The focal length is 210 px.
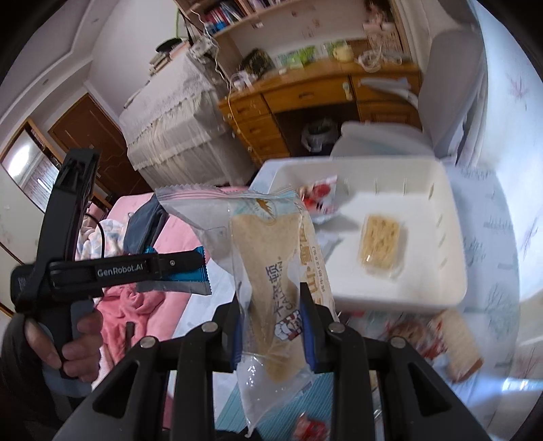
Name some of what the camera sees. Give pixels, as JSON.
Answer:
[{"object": "tray", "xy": [451, 257]}]

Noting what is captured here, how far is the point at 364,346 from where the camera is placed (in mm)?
62

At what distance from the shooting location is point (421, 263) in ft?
0.88

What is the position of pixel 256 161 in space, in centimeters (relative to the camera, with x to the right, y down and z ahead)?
(-12.0, -54.0, 149.3)

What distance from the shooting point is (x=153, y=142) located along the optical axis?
1527mm

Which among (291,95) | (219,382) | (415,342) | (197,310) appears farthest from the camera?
(291,95)

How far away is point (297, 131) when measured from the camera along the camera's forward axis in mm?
1351

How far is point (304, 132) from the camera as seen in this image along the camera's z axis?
140.1 cm

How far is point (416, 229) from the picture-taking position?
30.0cm

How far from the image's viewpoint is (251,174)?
165.4 centimetres

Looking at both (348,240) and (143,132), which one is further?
(143,132)

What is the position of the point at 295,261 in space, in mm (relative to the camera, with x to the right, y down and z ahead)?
(15, 17, 129)

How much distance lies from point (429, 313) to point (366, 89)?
3.184ft

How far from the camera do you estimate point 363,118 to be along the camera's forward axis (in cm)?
88.1

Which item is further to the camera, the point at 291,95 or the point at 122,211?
the point at 122,211

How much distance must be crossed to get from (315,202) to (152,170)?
84.12 inches

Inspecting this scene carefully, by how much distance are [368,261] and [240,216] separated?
9.72 inches

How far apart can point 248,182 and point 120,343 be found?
4.718ft
